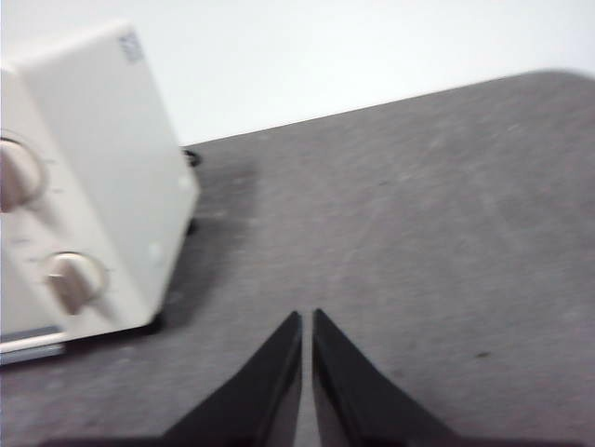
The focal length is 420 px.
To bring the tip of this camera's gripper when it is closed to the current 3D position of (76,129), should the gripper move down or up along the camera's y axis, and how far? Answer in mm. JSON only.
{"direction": "up", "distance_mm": 82}

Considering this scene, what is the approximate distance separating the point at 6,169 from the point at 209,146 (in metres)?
0.477

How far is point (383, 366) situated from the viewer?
26.0 cm

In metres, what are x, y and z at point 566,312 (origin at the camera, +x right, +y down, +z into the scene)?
(0.167, 0.058, 0.269)

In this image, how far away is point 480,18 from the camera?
652 millimetres

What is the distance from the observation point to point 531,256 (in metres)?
0.318

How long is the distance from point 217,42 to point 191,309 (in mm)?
460

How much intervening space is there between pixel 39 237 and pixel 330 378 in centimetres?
23.4

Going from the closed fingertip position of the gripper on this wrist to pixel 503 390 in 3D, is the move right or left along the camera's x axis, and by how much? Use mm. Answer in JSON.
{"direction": "right", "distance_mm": 108}

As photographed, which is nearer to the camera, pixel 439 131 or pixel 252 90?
pixel 439 131

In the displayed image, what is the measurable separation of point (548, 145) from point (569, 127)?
0.059 metres

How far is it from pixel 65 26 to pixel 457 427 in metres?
0.707

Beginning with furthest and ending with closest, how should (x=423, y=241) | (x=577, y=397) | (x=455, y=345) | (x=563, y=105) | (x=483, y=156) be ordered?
(x=563, y=105), (x=483, y=156), (x=423, y=241), (x=455, y=345), (x=577, y=397)

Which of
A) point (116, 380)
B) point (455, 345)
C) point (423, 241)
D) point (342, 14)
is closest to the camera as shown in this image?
point (455, 345)

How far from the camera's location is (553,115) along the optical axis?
0.530 m

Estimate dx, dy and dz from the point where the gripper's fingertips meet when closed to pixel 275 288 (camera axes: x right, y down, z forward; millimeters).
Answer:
(-25, 25, 222)

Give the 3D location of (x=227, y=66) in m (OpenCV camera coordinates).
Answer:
(-0.122, -0.244, 0.661)

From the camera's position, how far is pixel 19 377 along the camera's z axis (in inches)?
12.25

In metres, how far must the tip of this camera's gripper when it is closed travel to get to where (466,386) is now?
0.159

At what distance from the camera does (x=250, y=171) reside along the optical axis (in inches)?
22.21

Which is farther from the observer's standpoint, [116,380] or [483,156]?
[483,156]

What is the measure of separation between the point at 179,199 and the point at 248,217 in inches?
3.36

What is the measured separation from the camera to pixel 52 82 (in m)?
0.228

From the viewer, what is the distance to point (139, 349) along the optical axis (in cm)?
31.4

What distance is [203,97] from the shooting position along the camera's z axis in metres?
0.682

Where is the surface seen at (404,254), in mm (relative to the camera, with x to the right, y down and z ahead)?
(83, 27, 349)
